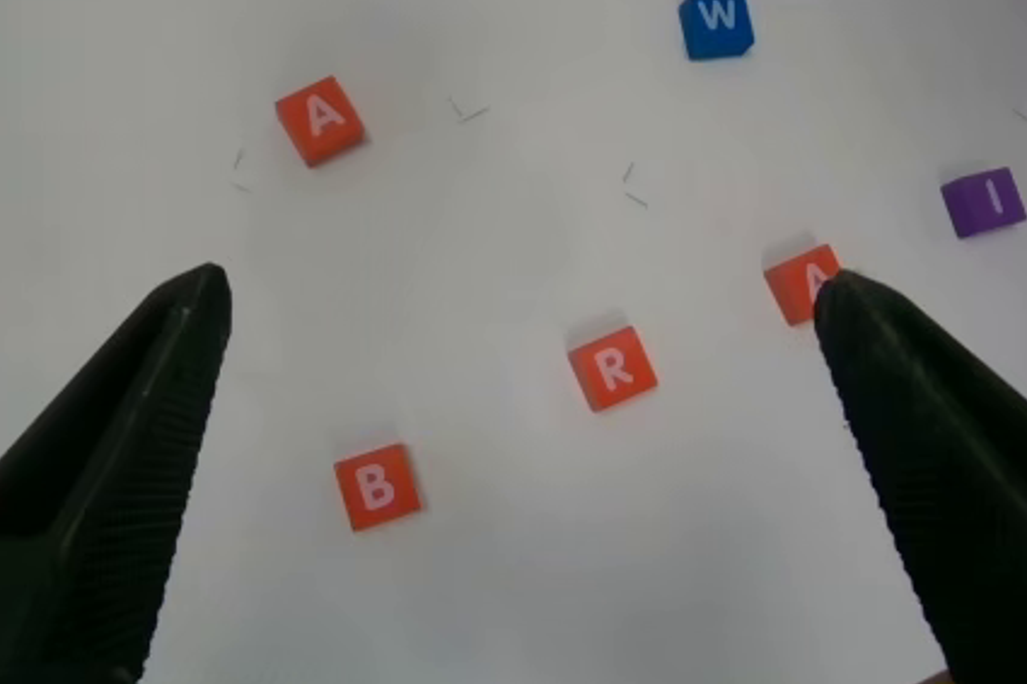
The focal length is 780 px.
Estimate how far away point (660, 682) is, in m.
0.338
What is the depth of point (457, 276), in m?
0.359
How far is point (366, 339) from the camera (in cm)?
34.8
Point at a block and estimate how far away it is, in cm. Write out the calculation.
Pixel: (317, 117)
Edge pixels: (304, 90), (337, 152)
Size in pixels = √((337 − 304)² + (152 − 90)²) = 70 px
Actual size ≈ 3.1 cm
Depth = focal length × actual size ÷ size in pixels = 780 × 3.1 ÷ 70 = 34.5 cm
